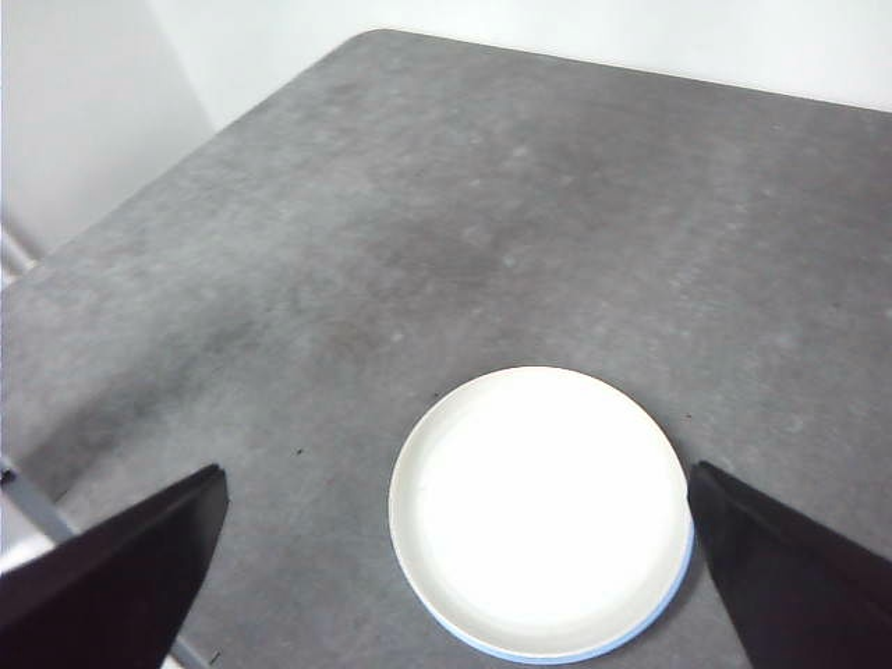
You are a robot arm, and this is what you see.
Q1. Whether the blue plate seen at [654, 613] is to the gripper's right. Write 1 for yes and 0 for no.
A1. 1

Q2. Whether the white plate seen at [540, 508] is to the gripper's right. Write 1 for yes and 0 for no.
A2. 1

Q3. Tell me the up/down offset of the blue plate seen at [654, 613] relative to the end effector's line of sight in the wrist image. Measure in centimetres. Digits only. Use signs: + is down.
A3. +22.5

Q4. What depth would a depth sensor at the camera report for the white plate seen at [540, 508] (centimetres)? Digits only.
A4. 44.9

Q5. In the approach direction, what's the distance between the fingertips and the blue plate seen at [654, 613] (centimetres)? Digits only.
A5. 19.0

